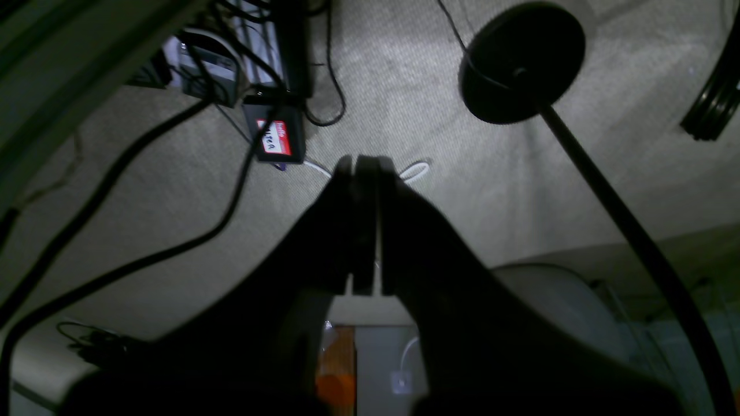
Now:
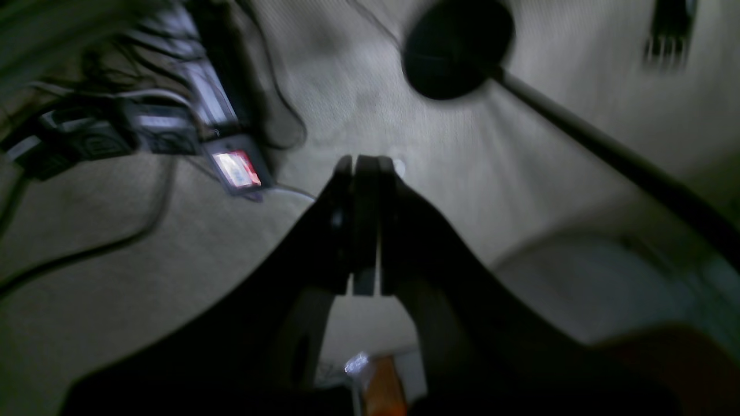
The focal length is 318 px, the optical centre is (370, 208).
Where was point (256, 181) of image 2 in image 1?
[287, 152]
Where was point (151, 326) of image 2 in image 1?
[133, 252]
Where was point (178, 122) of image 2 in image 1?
[220, 71]
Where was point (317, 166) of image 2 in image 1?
[346, 147]
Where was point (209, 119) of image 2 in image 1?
[254, 76]
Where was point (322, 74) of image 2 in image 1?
[379, 62]
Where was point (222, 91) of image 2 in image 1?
[276, 53]
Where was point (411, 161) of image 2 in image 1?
[436, 167]
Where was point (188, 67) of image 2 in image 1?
[248, 21]
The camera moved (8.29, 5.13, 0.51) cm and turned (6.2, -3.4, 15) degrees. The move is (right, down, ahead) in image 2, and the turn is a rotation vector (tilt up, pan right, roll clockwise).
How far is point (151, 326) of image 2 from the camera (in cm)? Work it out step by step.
Same point in image 1: (133, 252)
Lens distortion: small
Without the rotation = (133, 252) rotated by (-6.2, 3.4, -15) degrees = (178, 342)
Disparity in x = 178 - 151 = 27 px
Pixels from centre = 178 - 370 = -192 px
Depth = (focal length · move right - pixels from centre · move ahead) / disparity = (318 · 8.29 - (-192) · 0.51) / 27 = (2636.22 - (-97.92)) / 27 = 2734.14 / 27 = 101.3 cm
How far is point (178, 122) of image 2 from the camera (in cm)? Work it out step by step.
Same point in image 1: (220, 71)
Lens distortion: small
Without the rotation = (220, 71) rotated by (-6.2, 3.4, -15) degrees = (223, 151)
Disparity in x = 223 - 178 = 45 px
Pixels from centre = 223 - 370 = -147 px
Depth = (focal length · move right - pixels from centre · move ahead) / disparity = (318 · 8.29 - (-147) · 0.51) / 45 = (2636.22 - (-74.97)) / 45 = 2711.19 / 45 = 60.2 cm
